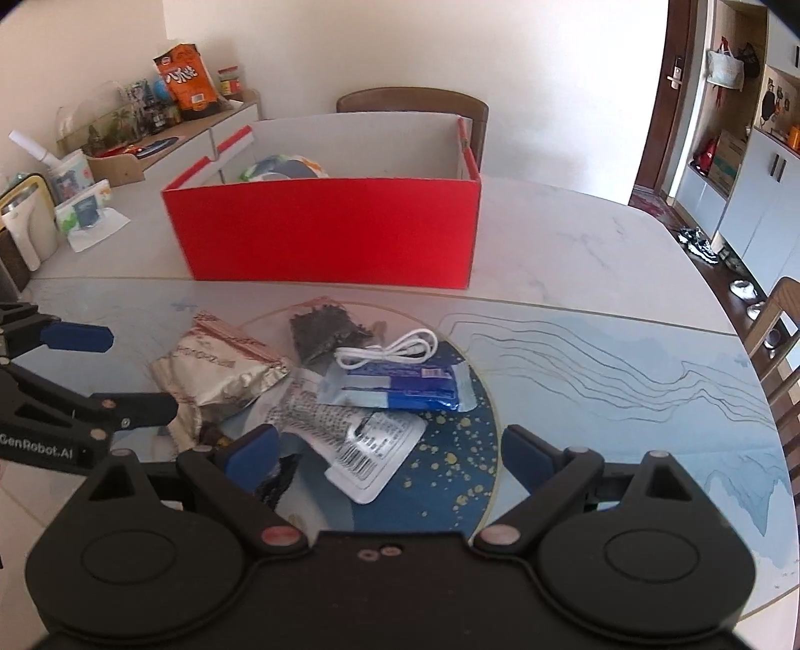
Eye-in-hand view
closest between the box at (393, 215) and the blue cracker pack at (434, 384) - The blue cracker pack.
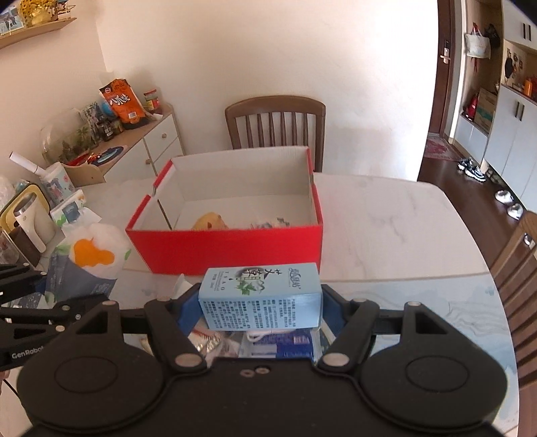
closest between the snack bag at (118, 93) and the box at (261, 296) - The box.
